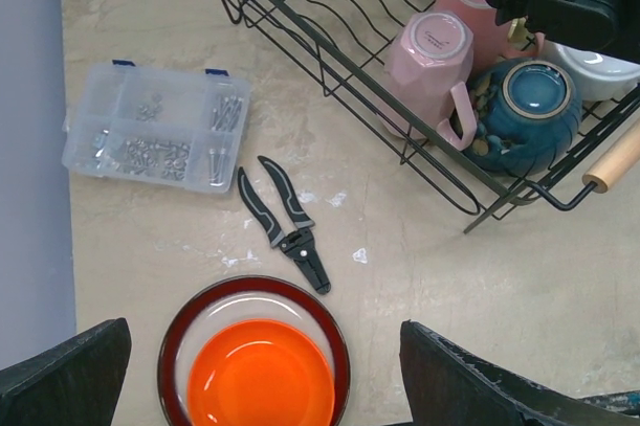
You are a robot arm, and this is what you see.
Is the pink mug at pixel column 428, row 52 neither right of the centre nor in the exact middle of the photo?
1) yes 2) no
2
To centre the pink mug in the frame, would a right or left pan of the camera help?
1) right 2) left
1
